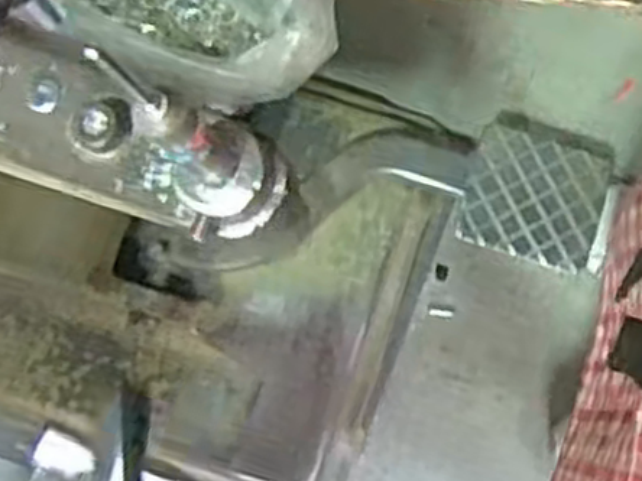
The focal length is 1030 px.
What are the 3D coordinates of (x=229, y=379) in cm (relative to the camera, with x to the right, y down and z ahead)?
(-9.5, 14.6, 114.4)

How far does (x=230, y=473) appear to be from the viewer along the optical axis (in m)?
1.16

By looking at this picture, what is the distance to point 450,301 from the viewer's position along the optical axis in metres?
1.23

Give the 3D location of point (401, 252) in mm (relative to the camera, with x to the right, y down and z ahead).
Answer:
(92, 13, 1176)

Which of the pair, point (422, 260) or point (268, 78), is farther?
point (422, 260)

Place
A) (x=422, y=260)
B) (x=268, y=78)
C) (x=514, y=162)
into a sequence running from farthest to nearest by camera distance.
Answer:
(x=422, y=260)
(x=514, y=162)
(x=268, y=78)

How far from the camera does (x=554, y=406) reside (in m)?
1.20

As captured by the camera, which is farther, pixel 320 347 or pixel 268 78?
pixel 320 347

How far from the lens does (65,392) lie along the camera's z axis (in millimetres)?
1169

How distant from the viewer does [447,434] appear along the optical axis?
3.953 feet

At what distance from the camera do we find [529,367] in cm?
121.4

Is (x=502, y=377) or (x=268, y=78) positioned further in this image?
(x=502, y=377)

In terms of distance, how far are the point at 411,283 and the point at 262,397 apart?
21.8 cm

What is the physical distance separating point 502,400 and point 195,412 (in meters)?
0.35

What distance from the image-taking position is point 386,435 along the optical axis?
1206 mm

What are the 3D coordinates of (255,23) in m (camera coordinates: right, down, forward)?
(-0.032, -0.105, 0.498)

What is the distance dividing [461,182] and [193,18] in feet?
2.07

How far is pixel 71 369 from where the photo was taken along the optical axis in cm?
116.9

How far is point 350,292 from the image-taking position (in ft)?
3.80

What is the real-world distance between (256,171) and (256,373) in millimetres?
772

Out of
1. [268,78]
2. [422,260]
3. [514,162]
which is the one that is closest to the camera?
[268,78]

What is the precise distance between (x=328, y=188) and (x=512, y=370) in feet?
1.03

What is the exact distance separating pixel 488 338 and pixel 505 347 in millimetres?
23
